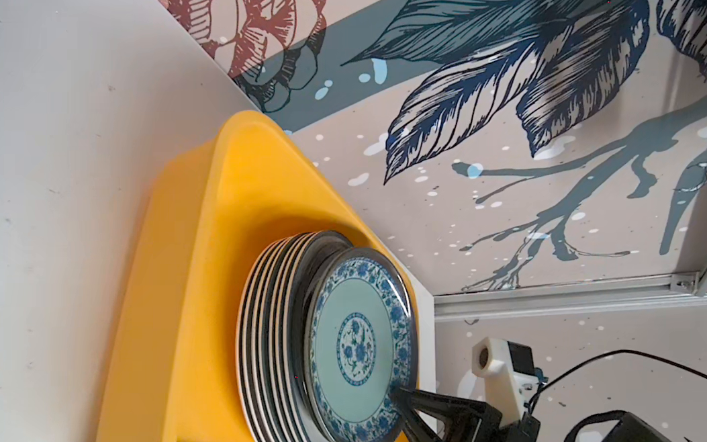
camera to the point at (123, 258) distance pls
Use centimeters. 24.9 cm from the camera.
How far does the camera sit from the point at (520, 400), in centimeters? The depth is 38.7 cm.
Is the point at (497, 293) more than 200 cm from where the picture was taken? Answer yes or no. No.
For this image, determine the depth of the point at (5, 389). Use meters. That's 0.179 m.
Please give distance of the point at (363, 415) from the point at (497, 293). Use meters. 0.587 m or so.
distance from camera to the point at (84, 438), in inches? Roughly 8.2 in.
